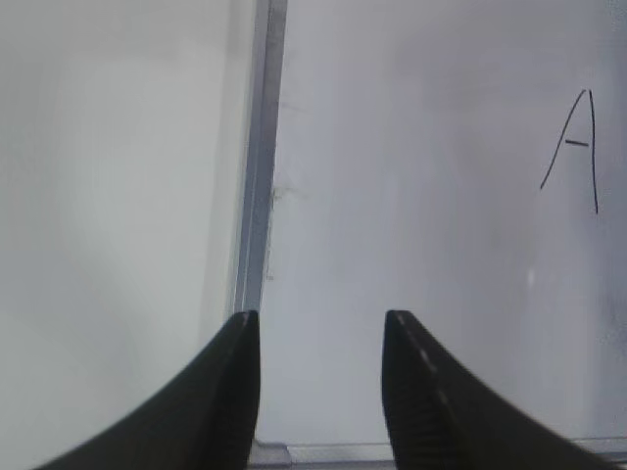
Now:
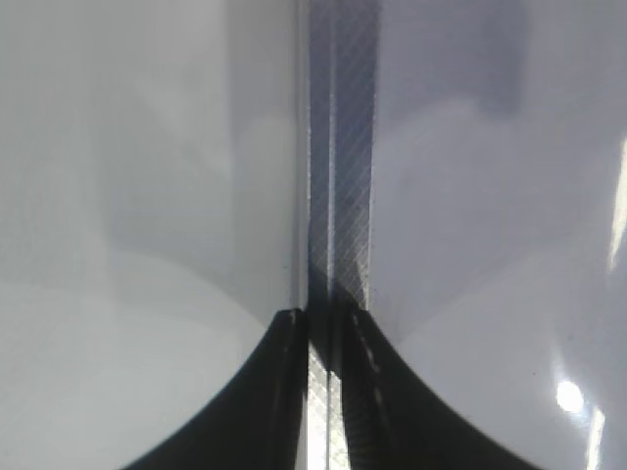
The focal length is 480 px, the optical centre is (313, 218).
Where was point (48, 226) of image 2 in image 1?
out of view
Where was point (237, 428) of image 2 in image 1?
on the gripper
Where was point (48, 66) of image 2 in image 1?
out of view
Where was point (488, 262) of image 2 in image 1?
[318, 43]
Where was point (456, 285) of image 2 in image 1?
[303, 50]
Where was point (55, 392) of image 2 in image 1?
[106, 61]
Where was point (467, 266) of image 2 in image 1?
[309, 43]
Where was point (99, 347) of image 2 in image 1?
[131, 44]
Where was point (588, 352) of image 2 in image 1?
[369, 100]
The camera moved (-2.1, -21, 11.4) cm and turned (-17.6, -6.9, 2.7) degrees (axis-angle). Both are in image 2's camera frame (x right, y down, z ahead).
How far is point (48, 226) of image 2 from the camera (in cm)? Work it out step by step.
Match in image 1: out of view, so can't triangulate
Depth by eye ≈ 12.0 cm
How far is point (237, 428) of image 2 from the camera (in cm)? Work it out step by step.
Match in image 1: it moves with the camera, so can't triangulate
Depth by eye ≈ 7.0 cm
